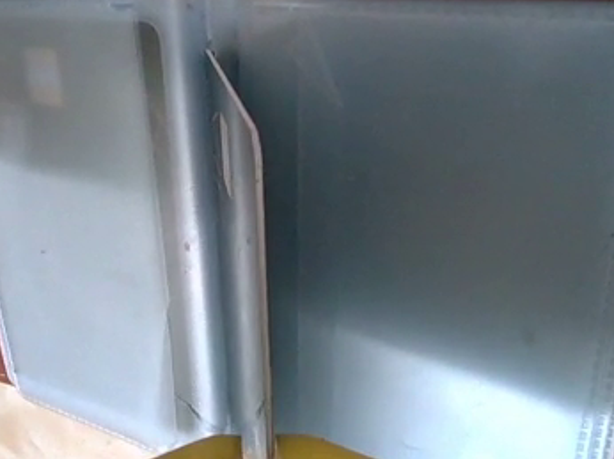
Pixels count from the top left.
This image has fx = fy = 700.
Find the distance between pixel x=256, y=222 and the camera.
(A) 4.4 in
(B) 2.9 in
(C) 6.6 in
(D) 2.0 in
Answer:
(A) 4.4 in
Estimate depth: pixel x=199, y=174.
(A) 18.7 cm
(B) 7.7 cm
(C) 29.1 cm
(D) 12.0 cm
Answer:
(D) 12.0 cm
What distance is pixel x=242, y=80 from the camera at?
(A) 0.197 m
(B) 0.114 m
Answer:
(B) 0.114 m
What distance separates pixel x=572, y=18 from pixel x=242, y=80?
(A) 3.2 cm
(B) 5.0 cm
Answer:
(B) 5.0 cm
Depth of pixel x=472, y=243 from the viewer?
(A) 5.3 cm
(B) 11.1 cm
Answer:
(B) 11.1 cm
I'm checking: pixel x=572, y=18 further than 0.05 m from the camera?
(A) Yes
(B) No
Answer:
(A) Yes
